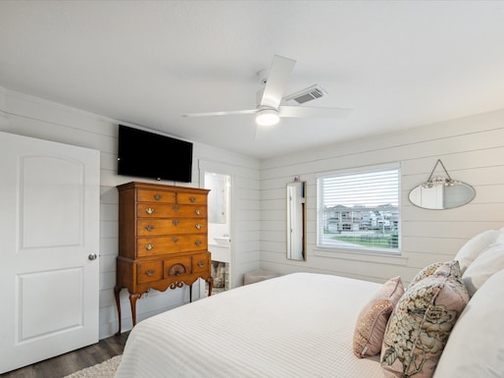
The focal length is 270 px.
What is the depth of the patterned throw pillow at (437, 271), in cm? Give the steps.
Edge pixels: (410, 282), (462, 273)
Actual size ≈ 26.0 cm
Apparent size = sqrt((462 - 410)^2 + (282 - 273)^2) = 53 px
Depth = focal length * actual size / apparent size = 270 * 26.0 / 53 = 132.5 cm
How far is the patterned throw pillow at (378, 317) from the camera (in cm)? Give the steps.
Edge pixels: (391, 278), (360, 358)
Actual size ≈ 38.2 cm
Apparent size = sqrt((391 - 360)^2 + (358 - 278)^2) = 86 px
Depth = focal length * actual size / apparent size = 270 * 38.2 / 86 = 119.9 cm
